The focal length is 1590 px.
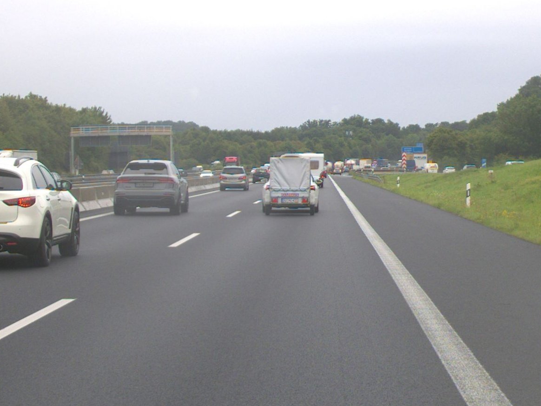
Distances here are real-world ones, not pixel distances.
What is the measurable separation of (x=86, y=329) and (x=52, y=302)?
2886mm

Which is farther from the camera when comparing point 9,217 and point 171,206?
point 171,206

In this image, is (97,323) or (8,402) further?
(97,323)

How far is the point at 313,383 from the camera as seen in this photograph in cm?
1130

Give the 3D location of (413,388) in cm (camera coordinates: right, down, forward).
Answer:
(100, 128, 1112)

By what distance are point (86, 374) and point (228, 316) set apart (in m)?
4.45

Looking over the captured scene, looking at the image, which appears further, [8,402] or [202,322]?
[202,322]

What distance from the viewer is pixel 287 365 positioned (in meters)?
12.3

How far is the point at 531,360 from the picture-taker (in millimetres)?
12666

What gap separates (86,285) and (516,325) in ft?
22.1

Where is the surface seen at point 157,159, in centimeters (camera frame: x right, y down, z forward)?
(-342, -131, 4853)

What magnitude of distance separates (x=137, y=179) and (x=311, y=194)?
526 centimetres

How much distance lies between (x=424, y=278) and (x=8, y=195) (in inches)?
233

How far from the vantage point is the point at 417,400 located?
1040 cm

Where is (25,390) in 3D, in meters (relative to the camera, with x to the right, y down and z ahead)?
(-1.66, 1.26, 10.89)

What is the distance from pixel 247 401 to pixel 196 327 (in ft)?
14.9

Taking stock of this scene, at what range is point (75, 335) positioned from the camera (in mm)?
14494

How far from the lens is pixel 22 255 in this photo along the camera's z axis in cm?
2298

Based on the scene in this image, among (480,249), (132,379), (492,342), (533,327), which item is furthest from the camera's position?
(480,249)

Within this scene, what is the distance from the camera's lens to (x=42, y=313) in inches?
647

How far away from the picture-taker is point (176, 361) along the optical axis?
1250 centimetres

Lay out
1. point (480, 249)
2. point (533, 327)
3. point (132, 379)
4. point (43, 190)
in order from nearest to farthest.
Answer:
point (132, 379) → point (533, 327) → point (43, 190) → point (480, 249)

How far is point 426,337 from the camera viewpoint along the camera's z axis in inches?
565
